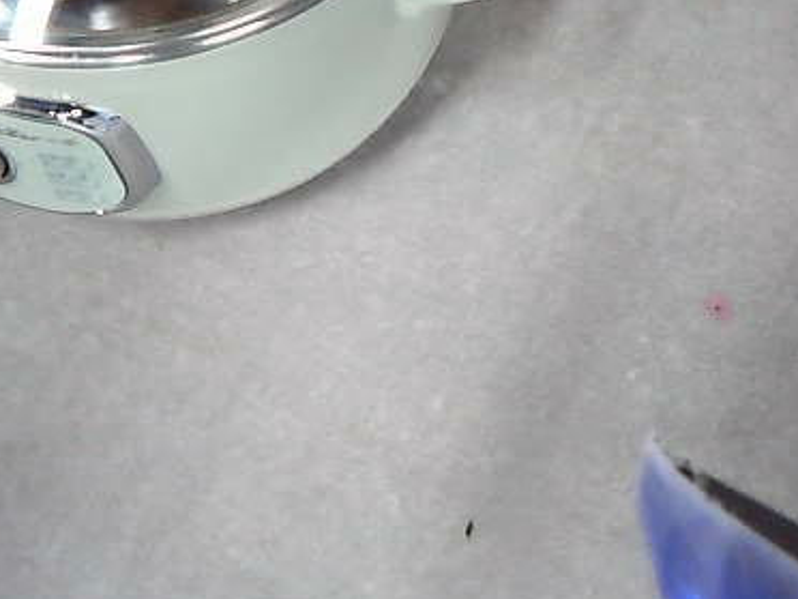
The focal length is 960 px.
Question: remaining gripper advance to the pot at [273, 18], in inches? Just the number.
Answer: 6.6

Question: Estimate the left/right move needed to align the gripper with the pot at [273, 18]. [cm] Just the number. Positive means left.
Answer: 1.4

